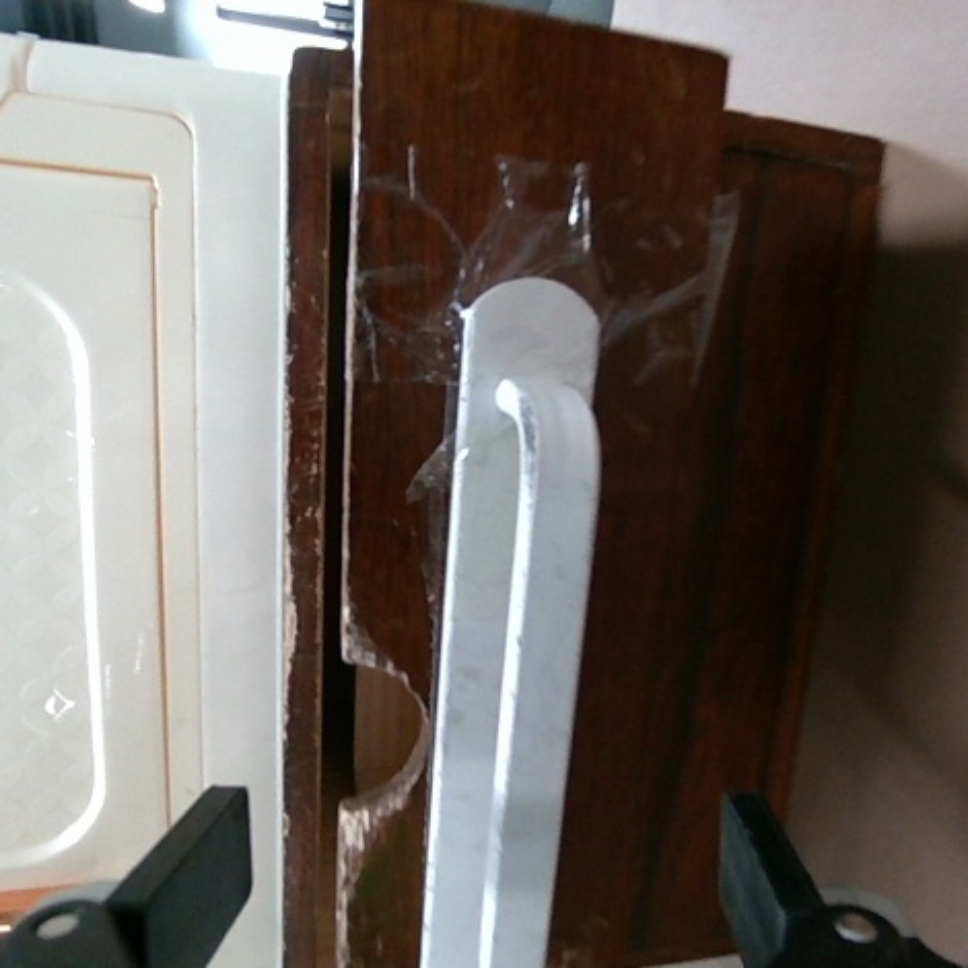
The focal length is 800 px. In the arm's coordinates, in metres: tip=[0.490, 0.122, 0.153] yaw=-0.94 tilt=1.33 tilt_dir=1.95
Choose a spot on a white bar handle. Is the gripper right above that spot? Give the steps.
White bar handle: at (515, 682)
Going straight down, the gripper lands at: (512, 759)
Gap right in the picture ≈ 0.009 m
Gap up in the picture ≈ 0.017 m
Picture right, in the arm's axes = (cos(yaw), sin(yaw)) = (cos(-0.94), sin(-0.94)) = (0.590, -0.808)
Picture up, in the arm's axes = (-sin(yaw), cos(yaw)) = (0.808, 0.590)
Move = gap right · picture right + gap up · picture up = 0.009 · (0.590, -0.808) + 0.017 · (0.808, 0.590) = (0.019, 0.003) m
New position = tip + move = (0.490, 0.122) + (0.019, 0.003) = (0.509, 0.125) m
Distance to move = √(0.019² + 0.003²) = 0.019 m
Lined up (within 0.02 m)? 0.019 < 0.02, so yes
